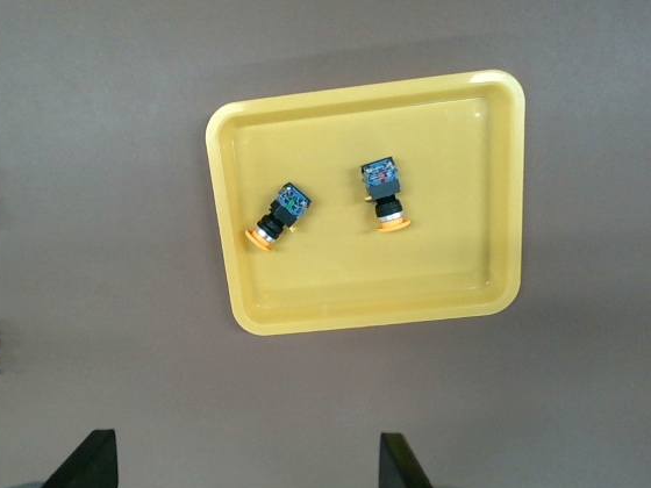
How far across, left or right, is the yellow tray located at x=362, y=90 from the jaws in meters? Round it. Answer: 0.09 m right
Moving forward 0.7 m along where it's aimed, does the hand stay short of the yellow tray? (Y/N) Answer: N
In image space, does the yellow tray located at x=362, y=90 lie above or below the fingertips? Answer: Above
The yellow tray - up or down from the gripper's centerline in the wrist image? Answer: Up
